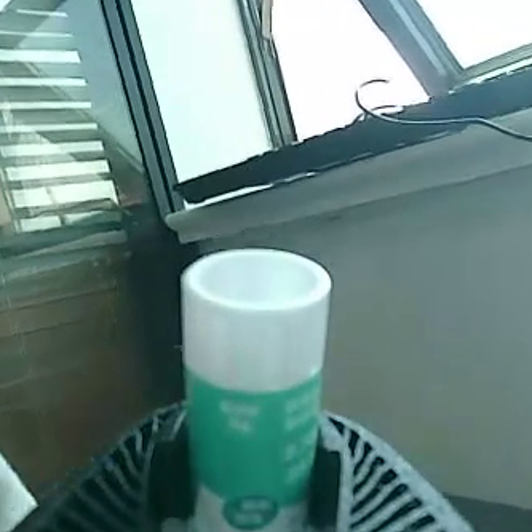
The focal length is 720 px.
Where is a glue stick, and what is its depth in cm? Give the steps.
Position in the image: (246, 358)
Edge pixels: (192, 460), (312, 460)
Size in the image = 312 - 192 = 120 px
Actual size ≈ 1.9 cm
Distance from the camera = focal length · actual size / size in the image = 720 · 1.9 / 120 = 11.4 cm
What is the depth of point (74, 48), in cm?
71.5
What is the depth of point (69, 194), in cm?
69.6
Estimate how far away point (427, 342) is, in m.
0.532
